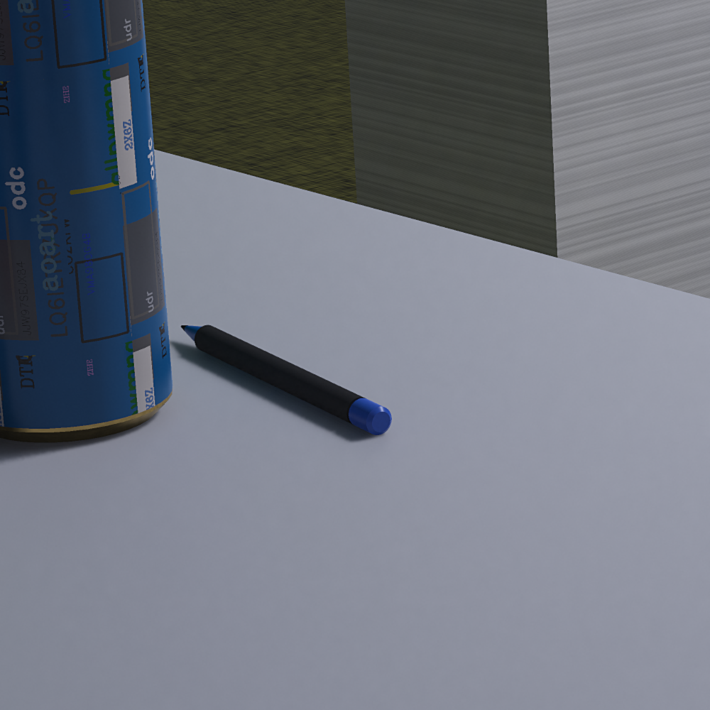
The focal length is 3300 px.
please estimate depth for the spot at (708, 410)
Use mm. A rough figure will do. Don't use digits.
Seven hundred ninety-seven millimetres
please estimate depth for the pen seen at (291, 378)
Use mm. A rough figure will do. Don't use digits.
Eight hundred twenty-two millimetres
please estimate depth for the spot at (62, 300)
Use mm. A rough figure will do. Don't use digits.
Seven hundred eighty-eight millimetres
